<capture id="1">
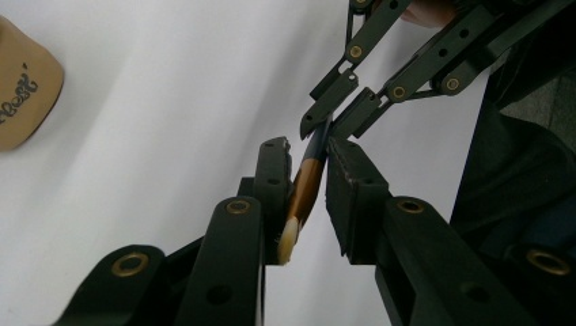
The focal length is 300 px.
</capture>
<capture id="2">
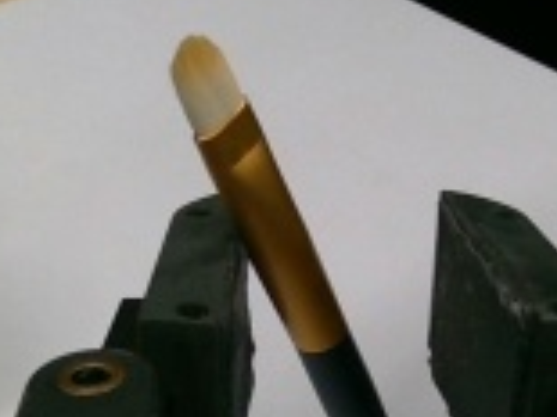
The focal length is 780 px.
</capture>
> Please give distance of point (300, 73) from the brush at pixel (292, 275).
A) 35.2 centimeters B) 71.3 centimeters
A
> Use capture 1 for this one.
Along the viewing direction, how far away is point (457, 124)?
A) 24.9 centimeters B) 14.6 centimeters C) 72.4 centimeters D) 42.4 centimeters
A
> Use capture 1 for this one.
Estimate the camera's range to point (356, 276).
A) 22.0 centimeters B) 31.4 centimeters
A
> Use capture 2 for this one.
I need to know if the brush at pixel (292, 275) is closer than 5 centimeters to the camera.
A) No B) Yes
A
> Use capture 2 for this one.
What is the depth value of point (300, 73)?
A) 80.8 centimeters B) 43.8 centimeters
B
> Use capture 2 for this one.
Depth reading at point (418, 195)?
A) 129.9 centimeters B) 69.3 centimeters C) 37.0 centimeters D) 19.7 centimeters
C
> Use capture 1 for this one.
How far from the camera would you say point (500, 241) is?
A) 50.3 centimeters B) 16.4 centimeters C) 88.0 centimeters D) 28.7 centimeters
D
